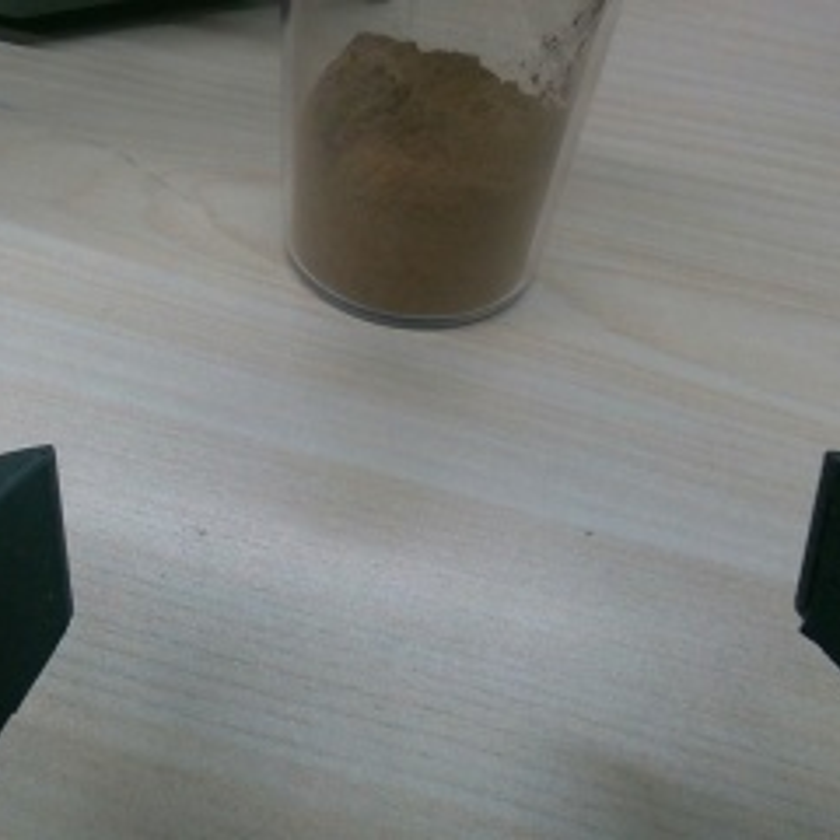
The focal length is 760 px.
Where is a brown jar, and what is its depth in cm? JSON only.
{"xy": [425, 166], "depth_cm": 14.2}
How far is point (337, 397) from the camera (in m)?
0.152
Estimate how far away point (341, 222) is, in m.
0.155
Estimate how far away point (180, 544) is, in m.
0.129
